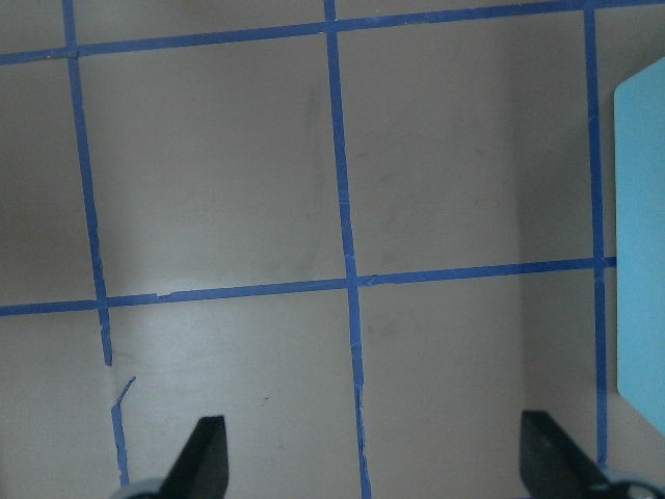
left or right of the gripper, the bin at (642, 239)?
right
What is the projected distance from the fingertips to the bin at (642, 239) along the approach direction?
259 mm along the approach axis.
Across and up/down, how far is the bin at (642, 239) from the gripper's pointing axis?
Shift 254 mm to the right and 43 mm up.
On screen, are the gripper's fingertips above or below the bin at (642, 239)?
The gripper's fingertips appear below the bin at (642, 239) in the photo.
